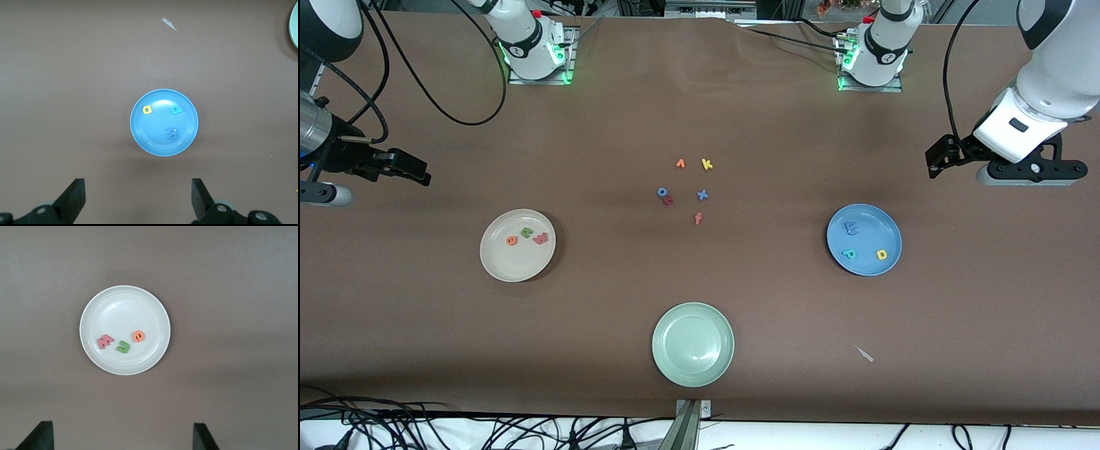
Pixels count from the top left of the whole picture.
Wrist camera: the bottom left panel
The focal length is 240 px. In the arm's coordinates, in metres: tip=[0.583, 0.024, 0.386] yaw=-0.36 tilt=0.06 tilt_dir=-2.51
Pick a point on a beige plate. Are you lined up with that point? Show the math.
Beige plate: at (124, 306)
Spot straight below the gripper: (139, 340)
Gap right in the picture ≈ -0.033 m
Gap up in the picture ≈ 0.077 m
Picture right, in the arm's axes = (cos(yaw), sin(yaw)) = (cos(-0.36), sin(-0.36)) = (0.936, -0.352)
Picture up, in the arm's axes = (-sin(yaw), cos(yaw)) = (0.352, 0.936)
Move = gap right * picture right + gap up * picture up = -0.033 * (0.936, -0.352) + 0.077 * (0.352, 0.936) = (-0.004, 0.084) m
Target = tip + move = (0.583, 0.024) + (-0.004, 0.084) = (0.579, 0.108) m
Length of the move = sqrt((-0.004)^2 + 0.084^2) = 0.084 m
Lined up (within 0.02 m)? 0.084 >= 0.02, so no
